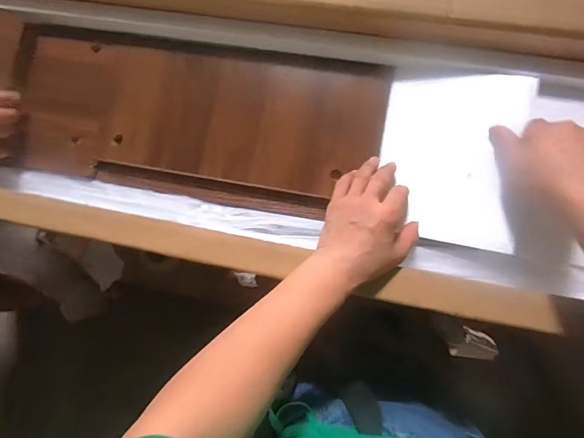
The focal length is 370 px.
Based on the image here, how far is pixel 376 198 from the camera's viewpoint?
376 mm

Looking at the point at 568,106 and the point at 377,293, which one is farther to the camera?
the point at 568,106

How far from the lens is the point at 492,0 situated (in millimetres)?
406

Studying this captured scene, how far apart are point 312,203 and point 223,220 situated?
114 millimetres

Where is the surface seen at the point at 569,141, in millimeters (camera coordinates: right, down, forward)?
(253, -71, 338)

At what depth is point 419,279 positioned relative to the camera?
1.268 feet

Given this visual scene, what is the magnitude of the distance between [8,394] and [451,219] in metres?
1.458

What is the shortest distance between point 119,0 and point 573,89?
55.7cm

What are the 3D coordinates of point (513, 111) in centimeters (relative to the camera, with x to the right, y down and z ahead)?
(25.2, -12.3, 42.1)

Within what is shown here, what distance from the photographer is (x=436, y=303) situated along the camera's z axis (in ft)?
1.254

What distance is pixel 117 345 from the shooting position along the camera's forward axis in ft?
4.124

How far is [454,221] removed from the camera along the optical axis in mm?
426

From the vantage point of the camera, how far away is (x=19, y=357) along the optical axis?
120.3 centimetres

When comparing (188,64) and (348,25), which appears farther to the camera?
(188,64)

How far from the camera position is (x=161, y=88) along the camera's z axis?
0.485 meters

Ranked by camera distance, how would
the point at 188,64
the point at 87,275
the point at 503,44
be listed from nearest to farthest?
the point at 503,44 → the point at 188,64 → the point at 87,275

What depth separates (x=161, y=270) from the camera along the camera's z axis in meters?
1.237

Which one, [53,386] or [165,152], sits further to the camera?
[53,386]

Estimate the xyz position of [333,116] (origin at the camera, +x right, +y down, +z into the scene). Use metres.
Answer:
(0.052, -0.128, 0.461)

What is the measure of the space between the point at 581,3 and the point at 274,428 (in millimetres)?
561

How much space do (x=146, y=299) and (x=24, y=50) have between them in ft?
2.923

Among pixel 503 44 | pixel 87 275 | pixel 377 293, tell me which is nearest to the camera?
pixel 377 293

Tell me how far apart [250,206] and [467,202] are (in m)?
0.260
